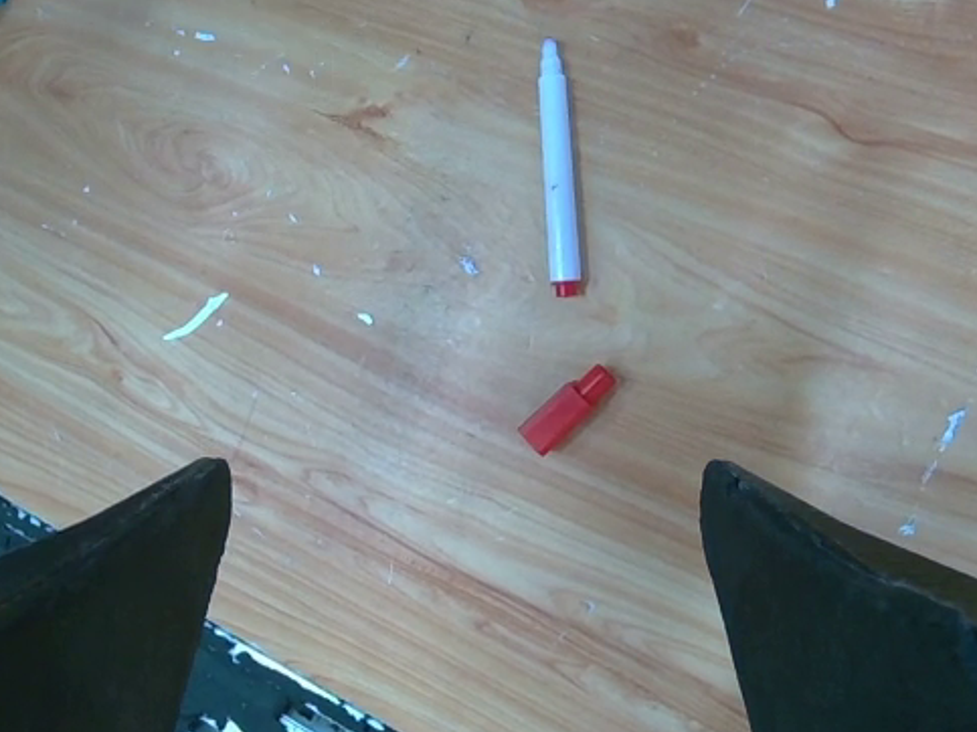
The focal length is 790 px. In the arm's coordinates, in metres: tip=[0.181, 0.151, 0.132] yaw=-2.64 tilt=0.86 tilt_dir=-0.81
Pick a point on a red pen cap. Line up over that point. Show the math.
Red pen cap: pixel (567, 409)
Where the gripper would land: (546, 420)
Gap right in the picture ≈ 0.006 m
Gap up in the picture ≈ 0.003 m
Picture right, in the arm's axes = (cos(yaw), sin(yaw)) = (cos(-2.64), sin(-2.64)) = (-0.877, -0.481)
Picture up, in the arm's axes = (-sin(yaw), cos(yaw)) = (0.481, -0.877)
Move = gap right * picture right + gap up * picture up = 0.006 * (-0.877, -0.481) + 0.003 * (0.481, -0.877) = (-0.004, -0.006) m
Target = tip + move = (0.181, 0.151) + (-0.004, -0.006) = (0.177, 0.145) m
Distance to move = sqrt((-0.004)^2 + (-0.006)^2) = 0.007 m
Already lined up (within 0.02 m)? 0.007 < 0.02, so yes
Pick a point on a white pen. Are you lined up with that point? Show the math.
White pen: pixel (553, 96)
Where the gripper would land: (546, 420)
Gap right in the picture ≈ 0.000 m
Gap up in the picture ≈ 0.105 m
Picture right, in the arm's axes = (cos(yaw), sin(yaw)) = (cos(-2.64), sin(-2.64)) = (-0.877, -0.481)
Picture up, in the arm's axes = (-sin(yaw), cos(yaw)) = (0.481, -0.877)
Move = gap right * picture right + gap up * picture up = 0.000 * (-0.877, -0.481) + 0.105 * (0.481, -0.877) = (0.051, -0.092) m
Target = tip + move = (0.181, 0.151) + (0.051, -0.092) = (0.232, 0.059) m
Distance to move = sqrt(0.051^2 + (-0.092)^2) = 0.105 m
Lined up (within 0.02 m)? 0.105 >= 0.02, so no
